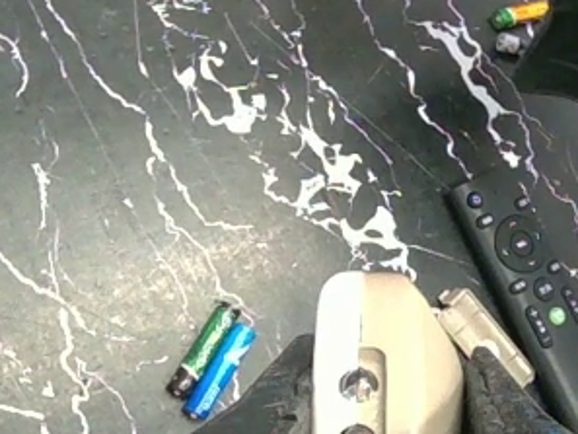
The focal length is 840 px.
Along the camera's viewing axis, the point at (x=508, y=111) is 44.7 cm out.
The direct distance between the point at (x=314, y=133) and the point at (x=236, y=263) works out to 7.6 cm.
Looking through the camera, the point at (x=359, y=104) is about 42.0 cm away.
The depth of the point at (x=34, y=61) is 37.8 cm.
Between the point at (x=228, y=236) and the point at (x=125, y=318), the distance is 5.7 cm.
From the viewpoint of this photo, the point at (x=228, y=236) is 38.1 cm away.
